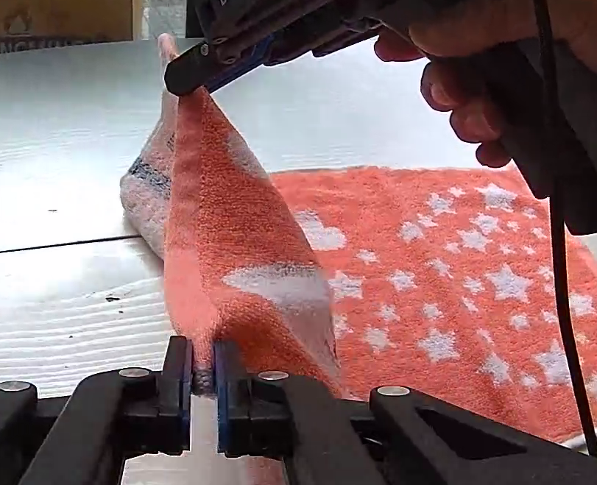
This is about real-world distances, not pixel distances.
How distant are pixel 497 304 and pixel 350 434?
0.929ft

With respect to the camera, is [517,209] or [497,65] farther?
[517,209]

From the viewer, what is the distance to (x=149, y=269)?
315mm

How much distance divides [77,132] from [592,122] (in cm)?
37.8

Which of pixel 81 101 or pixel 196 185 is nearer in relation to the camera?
pixel 196 185

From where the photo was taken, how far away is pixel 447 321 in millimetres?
322

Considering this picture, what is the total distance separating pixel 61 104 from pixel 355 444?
454mm

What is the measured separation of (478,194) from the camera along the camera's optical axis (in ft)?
1.410

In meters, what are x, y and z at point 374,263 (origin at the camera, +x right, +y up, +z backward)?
(0.048, -0.014, -0.349)

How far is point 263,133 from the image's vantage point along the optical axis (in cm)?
45.4

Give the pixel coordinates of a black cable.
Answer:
(558,218)

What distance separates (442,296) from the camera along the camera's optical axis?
13.25 inches

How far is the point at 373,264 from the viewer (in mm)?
349

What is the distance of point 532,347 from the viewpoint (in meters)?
0.316

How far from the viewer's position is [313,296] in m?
0.198

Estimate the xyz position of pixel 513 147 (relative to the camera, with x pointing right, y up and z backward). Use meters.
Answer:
(0.082, 0.034, -0.195)

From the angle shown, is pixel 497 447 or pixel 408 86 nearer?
pixel 497 447

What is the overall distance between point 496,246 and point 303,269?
0.230m
